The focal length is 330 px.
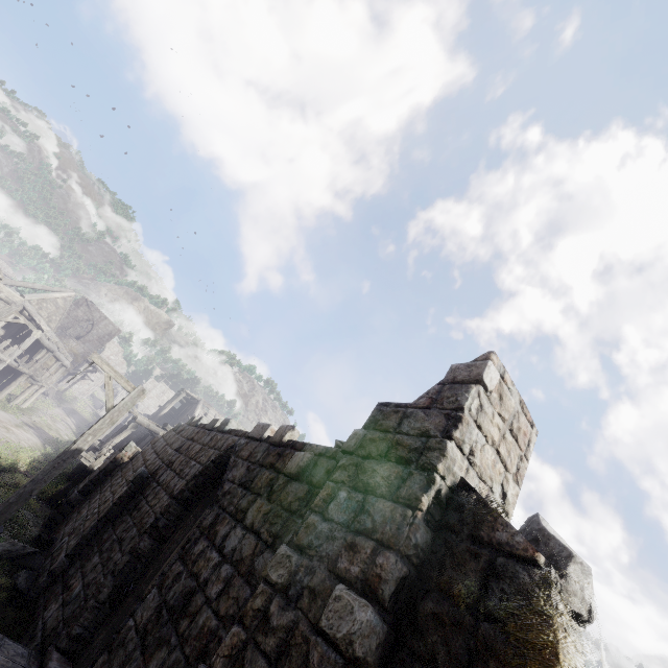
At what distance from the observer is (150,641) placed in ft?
13.4

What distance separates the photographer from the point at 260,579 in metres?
3.68

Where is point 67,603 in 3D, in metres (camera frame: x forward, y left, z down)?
(6.54, 5.22, 5.28)

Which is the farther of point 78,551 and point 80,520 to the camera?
point 80,520

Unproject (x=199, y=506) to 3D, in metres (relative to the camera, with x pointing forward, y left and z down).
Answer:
(6.73, 2.70, 3.48)

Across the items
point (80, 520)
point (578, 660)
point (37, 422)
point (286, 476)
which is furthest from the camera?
point (37, 422)

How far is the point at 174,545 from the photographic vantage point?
6191mm

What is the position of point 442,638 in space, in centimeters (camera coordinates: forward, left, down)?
(223, -72, 203)

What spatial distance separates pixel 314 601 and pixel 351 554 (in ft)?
1.44

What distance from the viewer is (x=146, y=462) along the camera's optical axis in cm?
1071

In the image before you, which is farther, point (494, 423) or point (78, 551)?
point (78, 551)

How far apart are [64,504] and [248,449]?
34.9ft

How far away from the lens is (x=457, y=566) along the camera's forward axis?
2516mm

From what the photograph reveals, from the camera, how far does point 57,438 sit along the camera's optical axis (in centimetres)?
2609

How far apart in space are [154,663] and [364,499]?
3169 mm

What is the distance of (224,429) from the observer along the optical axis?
26.1 feet

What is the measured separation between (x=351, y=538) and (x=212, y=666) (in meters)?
1.54

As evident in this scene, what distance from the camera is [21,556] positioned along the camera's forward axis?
8656 millimetres

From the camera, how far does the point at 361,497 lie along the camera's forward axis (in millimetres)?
3242

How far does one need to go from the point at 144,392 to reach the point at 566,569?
8.70 meters

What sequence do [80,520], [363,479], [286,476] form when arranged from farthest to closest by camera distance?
[80,520], [286,476], [363,479]

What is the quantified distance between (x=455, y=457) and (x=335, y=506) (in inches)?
50.7

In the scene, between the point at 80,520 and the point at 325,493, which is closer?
the point at 325,493
